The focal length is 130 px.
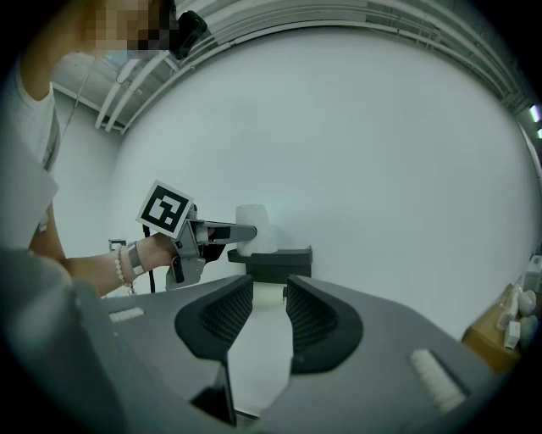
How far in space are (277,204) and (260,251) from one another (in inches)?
4.77

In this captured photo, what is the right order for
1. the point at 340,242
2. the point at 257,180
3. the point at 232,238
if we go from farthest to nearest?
1. the point at 257,180
2. the point at 340,242
3. the point at 232,238

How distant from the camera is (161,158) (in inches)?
18.91

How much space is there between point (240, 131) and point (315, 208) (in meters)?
0.327

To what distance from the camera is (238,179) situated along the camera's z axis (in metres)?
0.341

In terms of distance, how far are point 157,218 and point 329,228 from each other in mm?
306

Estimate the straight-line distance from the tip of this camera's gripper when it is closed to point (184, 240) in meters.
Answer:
0.125

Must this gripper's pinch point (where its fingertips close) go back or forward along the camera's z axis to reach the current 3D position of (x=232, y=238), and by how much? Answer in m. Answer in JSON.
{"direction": "forward", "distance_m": 0.101}

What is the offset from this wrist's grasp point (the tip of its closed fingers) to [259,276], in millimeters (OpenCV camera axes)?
(-18, 92, 167)

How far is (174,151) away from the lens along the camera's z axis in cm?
45.3

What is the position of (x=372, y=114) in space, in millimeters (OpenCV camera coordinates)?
(295, -286, 256)

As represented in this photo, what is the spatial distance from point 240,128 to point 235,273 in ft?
1.424

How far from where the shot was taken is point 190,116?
0.465m

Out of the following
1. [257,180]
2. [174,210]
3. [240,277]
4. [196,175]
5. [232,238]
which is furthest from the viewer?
[196,175]

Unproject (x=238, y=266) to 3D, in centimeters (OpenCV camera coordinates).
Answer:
(-8.1, 13.5, 30.5)

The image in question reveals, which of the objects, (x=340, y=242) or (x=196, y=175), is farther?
(x=196, y=175)

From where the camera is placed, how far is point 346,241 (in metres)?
0.251

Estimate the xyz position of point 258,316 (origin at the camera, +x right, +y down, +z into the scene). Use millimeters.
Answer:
(-30, 263, 273)

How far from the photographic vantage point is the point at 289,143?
12.34 inches

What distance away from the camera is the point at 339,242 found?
10.05 inches

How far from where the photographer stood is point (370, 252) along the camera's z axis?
23.2cm

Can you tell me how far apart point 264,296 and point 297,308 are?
5.94 inches

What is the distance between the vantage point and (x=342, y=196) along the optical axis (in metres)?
0.264

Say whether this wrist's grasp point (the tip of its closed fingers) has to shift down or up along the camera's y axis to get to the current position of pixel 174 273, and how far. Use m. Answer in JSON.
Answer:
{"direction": "down", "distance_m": 0.039}

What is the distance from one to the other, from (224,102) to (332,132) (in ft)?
1.463

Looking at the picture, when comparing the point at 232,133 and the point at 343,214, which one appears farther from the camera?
the point at 232,133

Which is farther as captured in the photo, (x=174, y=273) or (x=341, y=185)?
(x=341, y=185)
